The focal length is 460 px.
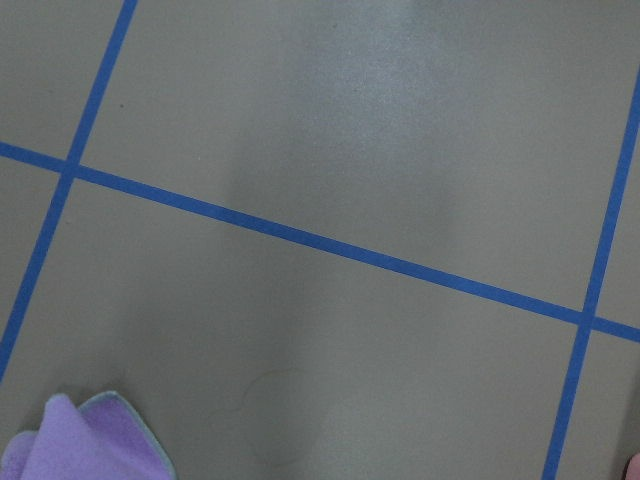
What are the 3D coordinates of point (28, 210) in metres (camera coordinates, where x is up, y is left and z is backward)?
(0.020, 0.213, -0.335)

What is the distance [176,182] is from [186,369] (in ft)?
0.445

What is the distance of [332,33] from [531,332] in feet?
0.885

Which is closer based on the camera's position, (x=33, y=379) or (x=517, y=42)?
(x=33, y=379)

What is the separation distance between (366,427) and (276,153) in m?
0.210

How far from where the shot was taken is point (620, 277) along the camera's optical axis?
1.133 feet

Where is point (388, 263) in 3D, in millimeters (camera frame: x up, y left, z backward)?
(-18, -50, -341)

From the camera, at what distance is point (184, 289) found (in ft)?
1.097

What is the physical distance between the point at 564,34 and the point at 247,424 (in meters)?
0.381

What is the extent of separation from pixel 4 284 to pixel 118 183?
0.353ft

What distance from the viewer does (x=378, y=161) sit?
0.347m

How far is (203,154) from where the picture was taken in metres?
0.343

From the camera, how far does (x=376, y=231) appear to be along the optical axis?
0.343m

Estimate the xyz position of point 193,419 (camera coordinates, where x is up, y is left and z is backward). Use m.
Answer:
(-0.128, 0.090, -0.327)

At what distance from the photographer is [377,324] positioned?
337 mm

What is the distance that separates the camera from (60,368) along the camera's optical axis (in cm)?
32.7

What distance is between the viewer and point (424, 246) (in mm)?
343

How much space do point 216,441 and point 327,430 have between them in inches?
3.10

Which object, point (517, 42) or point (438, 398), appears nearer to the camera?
point (438, 398)

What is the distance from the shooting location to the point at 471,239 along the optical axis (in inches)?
13.56
